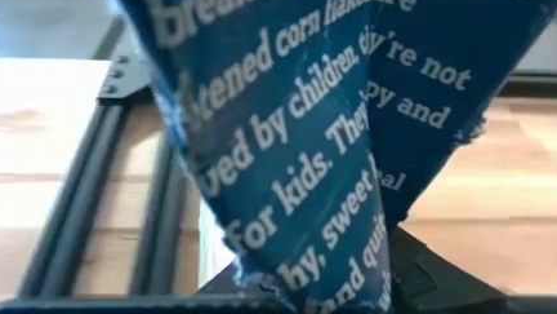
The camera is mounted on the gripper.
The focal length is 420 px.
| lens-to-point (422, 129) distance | 0.094m |
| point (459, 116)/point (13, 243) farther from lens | point (13, 243) |
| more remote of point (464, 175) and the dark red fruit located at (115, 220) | not in the image |
